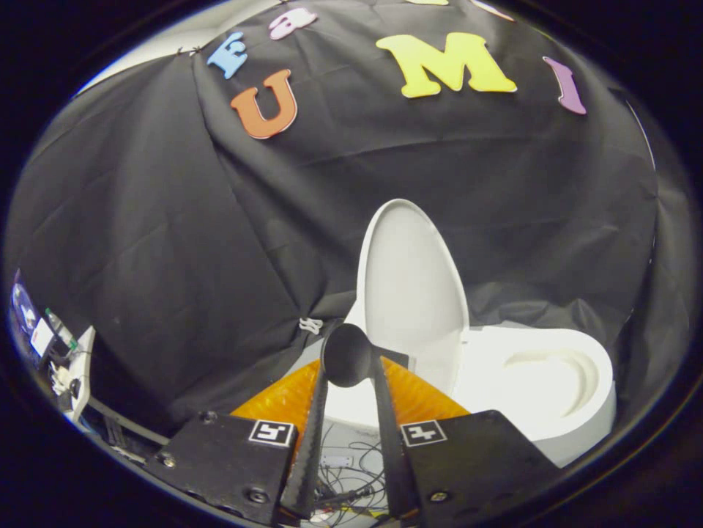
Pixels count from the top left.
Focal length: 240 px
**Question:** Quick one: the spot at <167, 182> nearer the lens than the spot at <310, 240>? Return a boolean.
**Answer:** True

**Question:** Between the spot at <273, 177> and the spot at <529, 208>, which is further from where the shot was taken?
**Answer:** The spot at <273, 177>

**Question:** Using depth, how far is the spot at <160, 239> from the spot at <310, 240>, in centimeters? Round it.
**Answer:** 72 centimeters

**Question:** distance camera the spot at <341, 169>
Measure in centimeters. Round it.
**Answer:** 85 centimeters

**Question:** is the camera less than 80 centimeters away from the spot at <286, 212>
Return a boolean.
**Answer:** False

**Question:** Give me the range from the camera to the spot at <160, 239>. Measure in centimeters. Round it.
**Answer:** 71 centimeters

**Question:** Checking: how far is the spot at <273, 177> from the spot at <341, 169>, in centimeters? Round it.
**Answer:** 30 centimeters

